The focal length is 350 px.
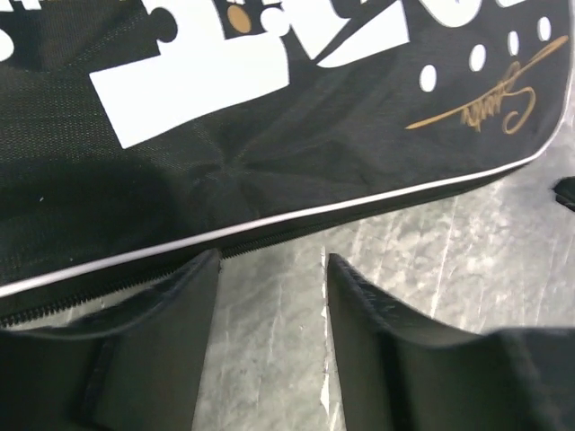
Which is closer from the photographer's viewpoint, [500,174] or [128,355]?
[128,355]

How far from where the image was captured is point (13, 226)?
0.13m

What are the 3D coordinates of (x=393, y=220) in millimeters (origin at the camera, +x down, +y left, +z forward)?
(2, -79, 257)

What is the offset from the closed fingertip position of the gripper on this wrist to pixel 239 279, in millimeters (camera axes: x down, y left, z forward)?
(15, 19, 39)

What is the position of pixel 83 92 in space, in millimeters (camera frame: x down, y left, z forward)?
(-48, 78, 134)

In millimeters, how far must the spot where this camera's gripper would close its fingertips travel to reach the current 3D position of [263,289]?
54

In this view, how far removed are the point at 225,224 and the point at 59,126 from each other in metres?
0.08

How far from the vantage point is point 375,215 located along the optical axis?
24.7 centimetres

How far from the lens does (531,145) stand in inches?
12.26

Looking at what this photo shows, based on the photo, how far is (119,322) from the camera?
75mm

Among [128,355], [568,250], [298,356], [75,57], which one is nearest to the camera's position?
[128,355]

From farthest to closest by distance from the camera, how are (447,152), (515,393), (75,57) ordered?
(447,152) → (75,57) → (515,393)

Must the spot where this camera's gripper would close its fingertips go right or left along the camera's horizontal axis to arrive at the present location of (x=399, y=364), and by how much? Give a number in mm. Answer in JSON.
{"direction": "right", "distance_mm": 23}

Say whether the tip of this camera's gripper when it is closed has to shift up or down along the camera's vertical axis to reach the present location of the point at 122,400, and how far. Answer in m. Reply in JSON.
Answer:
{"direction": "down", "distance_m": 0.017}

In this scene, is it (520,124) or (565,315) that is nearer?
(520,124)

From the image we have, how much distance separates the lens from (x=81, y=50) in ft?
0.44

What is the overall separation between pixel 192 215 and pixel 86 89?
6.5cm

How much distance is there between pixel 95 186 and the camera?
0.456 ft

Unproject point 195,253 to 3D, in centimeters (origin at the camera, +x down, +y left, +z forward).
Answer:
(1.7, 4.2, 16.4)

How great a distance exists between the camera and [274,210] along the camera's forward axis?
183 mm

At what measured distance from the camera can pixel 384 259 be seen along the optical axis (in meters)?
0.25

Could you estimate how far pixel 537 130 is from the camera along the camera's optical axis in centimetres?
31.9

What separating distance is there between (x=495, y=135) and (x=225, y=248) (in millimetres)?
236

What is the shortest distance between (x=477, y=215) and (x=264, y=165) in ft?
0.79

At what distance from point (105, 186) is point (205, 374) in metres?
0.11

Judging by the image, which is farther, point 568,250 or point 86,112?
point 568,250

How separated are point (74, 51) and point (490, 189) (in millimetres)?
345
